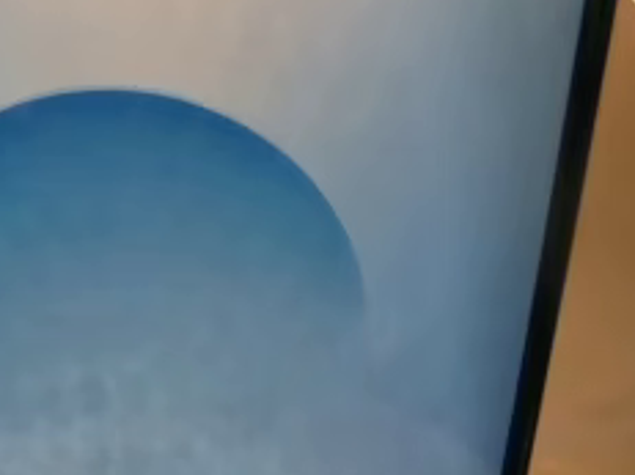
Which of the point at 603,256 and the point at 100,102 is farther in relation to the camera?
the point at 603,256

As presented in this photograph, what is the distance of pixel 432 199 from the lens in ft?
0.245

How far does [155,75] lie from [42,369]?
2.7 centimetres

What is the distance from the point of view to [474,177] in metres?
0.075

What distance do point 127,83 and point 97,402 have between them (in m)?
0.028

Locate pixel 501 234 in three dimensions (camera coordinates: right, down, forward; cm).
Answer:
(1.4, 0.0, 7.7)

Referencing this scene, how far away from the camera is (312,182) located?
73 mm

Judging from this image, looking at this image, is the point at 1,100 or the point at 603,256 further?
the point at 603,256

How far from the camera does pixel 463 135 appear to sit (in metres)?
0.073

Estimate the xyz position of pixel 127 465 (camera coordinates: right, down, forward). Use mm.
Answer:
(-17, 21, 79)

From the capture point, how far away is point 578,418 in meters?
0.977

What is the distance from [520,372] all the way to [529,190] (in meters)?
0.016

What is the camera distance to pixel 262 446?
0.080m

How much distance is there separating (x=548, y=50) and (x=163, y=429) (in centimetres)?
4.4

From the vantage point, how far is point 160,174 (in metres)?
0.070

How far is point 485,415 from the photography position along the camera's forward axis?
0.083m

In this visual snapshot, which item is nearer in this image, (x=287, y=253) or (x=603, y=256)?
(x=287, y=253)

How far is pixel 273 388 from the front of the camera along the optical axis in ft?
0.257

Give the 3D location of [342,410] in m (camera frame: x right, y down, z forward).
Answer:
(0.002, 0.015, 0.080)
